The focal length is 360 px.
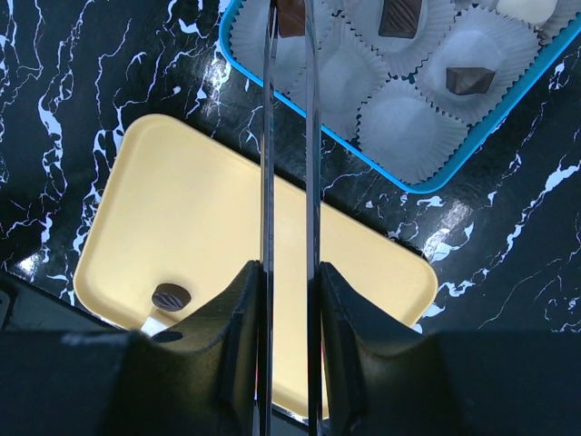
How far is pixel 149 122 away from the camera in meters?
0.294

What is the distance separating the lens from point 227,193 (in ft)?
1.034

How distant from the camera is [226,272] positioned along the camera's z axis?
1.130ft

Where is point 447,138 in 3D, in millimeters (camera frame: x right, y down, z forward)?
(115, -63, 267)

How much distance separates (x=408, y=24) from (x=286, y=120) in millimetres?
112

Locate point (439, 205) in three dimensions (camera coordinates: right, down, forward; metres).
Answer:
(0.126, -0.014, 0.306)

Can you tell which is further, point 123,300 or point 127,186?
point 123,300

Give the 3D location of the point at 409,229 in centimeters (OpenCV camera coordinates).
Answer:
(10.3, 0.7, 31.5)

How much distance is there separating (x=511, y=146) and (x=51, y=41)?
1.261 ft

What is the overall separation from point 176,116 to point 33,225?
19.0 cm

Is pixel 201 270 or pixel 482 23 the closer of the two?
pixel 482 23

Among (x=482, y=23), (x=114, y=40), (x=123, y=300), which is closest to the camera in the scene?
(x=482, y=23)

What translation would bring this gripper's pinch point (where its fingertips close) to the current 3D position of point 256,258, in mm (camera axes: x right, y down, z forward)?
(-34, 15, 187)

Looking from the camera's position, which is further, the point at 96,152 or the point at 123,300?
the point at 123,300

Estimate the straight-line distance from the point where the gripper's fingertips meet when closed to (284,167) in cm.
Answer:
17.1

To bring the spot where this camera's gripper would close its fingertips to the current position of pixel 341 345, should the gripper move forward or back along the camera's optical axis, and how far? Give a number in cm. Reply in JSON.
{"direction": "back", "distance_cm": 7.7}

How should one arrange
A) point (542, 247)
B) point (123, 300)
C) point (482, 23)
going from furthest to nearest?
point (123, 300)
point (542, 247)
point (482, 23)

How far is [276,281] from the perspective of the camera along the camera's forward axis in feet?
1.123

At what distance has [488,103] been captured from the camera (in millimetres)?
248

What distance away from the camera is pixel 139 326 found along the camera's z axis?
0.369m

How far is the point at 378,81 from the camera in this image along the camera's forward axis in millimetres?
252

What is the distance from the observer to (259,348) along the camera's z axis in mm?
119

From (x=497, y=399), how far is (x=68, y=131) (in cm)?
36.8

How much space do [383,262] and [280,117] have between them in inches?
6.18

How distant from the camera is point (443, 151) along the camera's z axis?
0.267 meters

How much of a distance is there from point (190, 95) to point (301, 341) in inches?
10.09

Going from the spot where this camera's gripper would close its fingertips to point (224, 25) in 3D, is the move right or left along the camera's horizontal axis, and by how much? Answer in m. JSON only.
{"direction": "left", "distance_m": 0.043}
